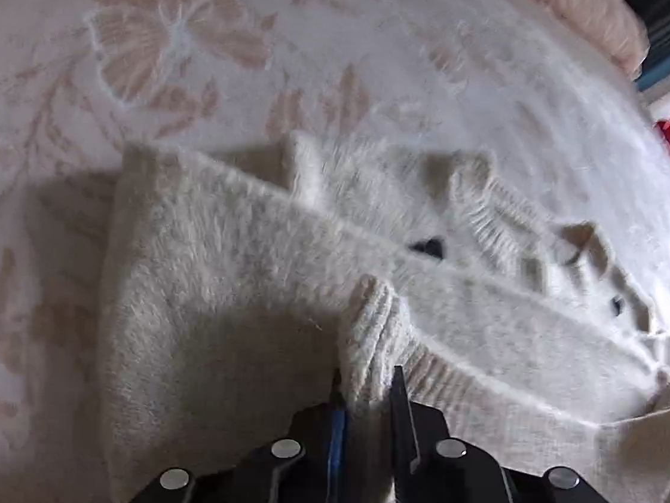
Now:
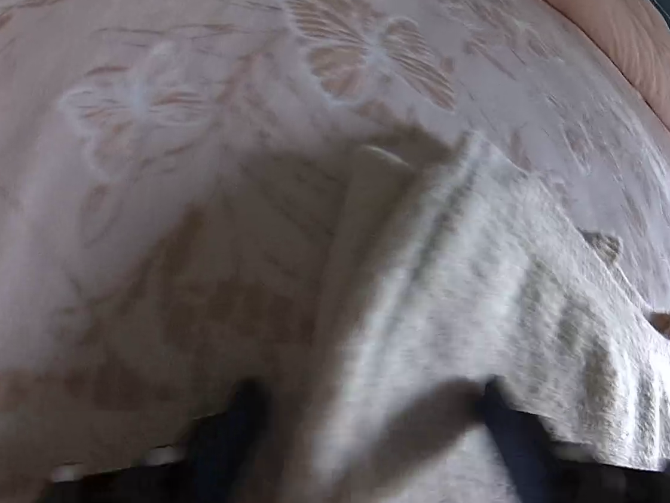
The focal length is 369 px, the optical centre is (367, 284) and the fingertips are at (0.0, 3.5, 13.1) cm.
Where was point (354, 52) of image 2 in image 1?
[154, 46]
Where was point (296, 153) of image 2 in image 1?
[86, 170]
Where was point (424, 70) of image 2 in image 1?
[234, 38]
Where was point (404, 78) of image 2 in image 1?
[209, 52]
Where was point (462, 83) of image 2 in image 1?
[283, 36]
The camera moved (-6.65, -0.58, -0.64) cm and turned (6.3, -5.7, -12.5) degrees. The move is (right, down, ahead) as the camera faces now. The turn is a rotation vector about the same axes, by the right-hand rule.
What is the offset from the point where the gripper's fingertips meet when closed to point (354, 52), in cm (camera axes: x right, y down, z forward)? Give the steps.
Match in image 1: (154, 46)
Lens distortion: too large to triangulate
Estimated depth ≈ 17.9 cm
Right of the camera ≈ -0.7 cm
Down from the camera ≈ -13.1 cm
Offset = (right, down, depth) − fingertips = (-0.7, -13.1, 17.9) − (0.0, 3.5, 13.1) = (-0.7, -16.6, 4.8) cm
Between the fingers? no
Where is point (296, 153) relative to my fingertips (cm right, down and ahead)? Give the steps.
Match in image 1: (86, 170)
Lens distortion: too large to triangulate
Estimated depth ≈ 14.0 cm
Right of the camera ≈ -2.9 cm
Down from the camera ≈ -5.3 cm
Offset = (right, down, depth) − fingertips = (-2.9, -5.3, 14.0) − (0.0, 3.5, 13.1) = (-2.9, -8.8, 0.9) cm
Between the fingers? no
